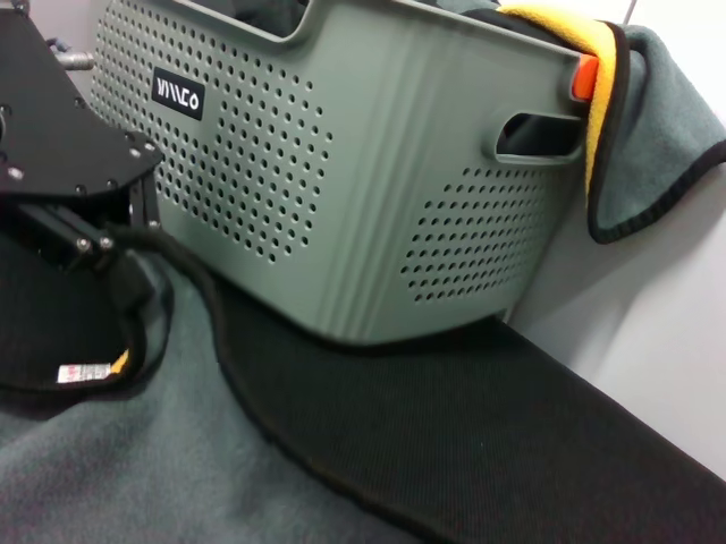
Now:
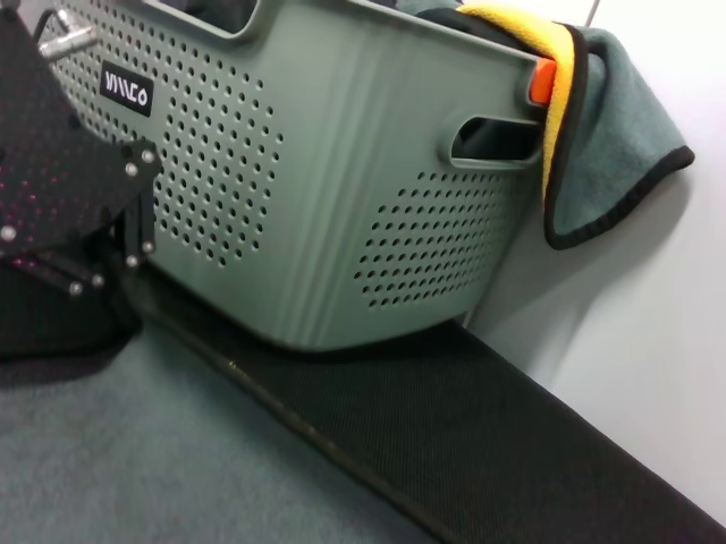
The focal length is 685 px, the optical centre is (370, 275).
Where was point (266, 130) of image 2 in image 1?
[315, 130]
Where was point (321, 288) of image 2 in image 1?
[369, 283]
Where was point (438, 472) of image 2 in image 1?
[487, 461]
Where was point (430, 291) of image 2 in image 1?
[473, 286]
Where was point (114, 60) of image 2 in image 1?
[165, 67]
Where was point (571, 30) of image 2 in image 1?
[612, 27]
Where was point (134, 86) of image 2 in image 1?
[185, 91]
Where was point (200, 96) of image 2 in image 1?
[250, 99]
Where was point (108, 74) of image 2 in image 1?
[159, 80]
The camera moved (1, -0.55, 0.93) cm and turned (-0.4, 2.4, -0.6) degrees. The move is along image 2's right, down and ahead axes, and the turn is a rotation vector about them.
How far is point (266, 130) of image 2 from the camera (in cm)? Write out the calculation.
Same point in image 1: (315, 130)
Lens distortion: small
Without the rotation = (315, 130) rotated by (0.4, -2.4, 0.6) degrees = (287, 124)
Shift in x = 287 − 266 = 21 px
Pixels from centre = 287 − 370 = -83 px
Depth = (focal length × move right − pixels from centre × move ahead) / shift = (685 × 1 − (-83) × 0.93) / 21 = (685 − (-77.19)) / 21 = 762.19 / 21 = 36.3 cm
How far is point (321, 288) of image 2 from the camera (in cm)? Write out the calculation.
Same point in image 1: (369, 283)
Lens distortion: small
Without the rotation = (369, 283) rotated by (0.4, -2.4, 0.6) degrees = (340, 278)
Shift in x = 340 − 321 = 19 px
Pixels from centre = 340 − 370 = -30 px
Depth = (focal length × move right − pixels from centre × move ahead) / shift = (685 × 1 − (-30) × 0.93) / 19 = (685 − (-27.9)) / 19 = 712.9 / 19 = 37.5 cm
